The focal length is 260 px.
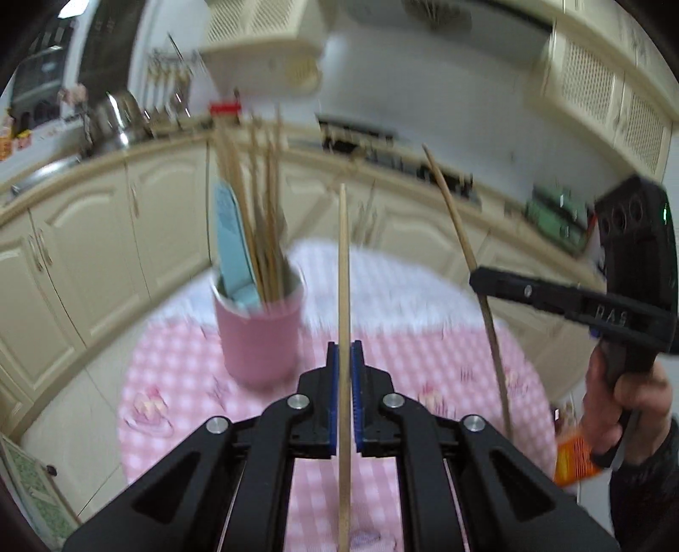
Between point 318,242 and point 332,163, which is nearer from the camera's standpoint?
point 318,242

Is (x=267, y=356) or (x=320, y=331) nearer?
(x=267, y=356)

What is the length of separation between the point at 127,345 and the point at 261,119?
151.6 centimetres

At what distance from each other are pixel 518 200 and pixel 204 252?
5.604ft

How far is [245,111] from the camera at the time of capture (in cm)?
140.2

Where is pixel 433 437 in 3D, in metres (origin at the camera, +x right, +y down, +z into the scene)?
(0.026, 0.044, 0.062)

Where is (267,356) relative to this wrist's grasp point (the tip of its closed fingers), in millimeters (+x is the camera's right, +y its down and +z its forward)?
(-66, 29, 89)

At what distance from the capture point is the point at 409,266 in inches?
19.41

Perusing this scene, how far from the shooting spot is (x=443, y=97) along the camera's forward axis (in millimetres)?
982

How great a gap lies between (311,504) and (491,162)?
1.42 m

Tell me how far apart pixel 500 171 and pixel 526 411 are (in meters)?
1.21

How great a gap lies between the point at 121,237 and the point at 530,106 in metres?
1.93

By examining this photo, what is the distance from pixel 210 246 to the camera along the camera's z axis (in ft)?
4.27

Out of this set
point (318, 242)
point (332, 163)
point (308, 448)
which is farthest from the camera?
point (332, 163)

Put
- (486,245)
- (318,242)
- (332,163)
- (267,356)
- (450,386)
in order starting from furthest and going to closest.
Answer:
(332,163)
(486,245)
(318,242)
(450,386)
(267,356)

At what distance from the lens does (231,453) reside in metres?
0.06

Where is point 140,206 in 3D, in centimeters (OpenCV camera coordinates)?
(-81.0, -31.4, 78.3)

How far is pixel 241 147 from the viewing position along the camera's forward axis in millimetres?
920

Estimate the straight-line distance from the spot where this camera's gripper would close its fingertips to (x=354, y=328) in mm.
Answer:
206

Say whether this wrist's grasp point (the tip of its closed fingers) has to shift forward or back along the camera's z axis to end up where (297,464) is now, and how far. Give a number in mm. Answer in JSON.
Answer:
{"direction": "forward", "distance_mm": 57}

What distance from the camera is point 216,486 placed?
1.89 inches

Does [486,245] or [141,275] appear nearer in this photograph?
[486,245]

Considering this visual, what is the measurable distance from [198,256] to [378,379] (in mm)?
1425

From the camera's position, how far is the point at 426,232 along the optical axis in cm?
81.7

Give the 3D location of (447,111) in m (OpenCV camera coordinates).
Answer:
(0.526, -0.860, 1.012)

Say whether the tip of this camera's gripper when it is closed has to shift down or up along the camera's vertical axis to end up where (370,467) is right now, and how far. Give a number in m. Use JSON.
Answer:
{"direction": "down", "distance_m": 0.134}

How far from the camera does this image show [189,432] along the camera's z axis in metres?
0.18
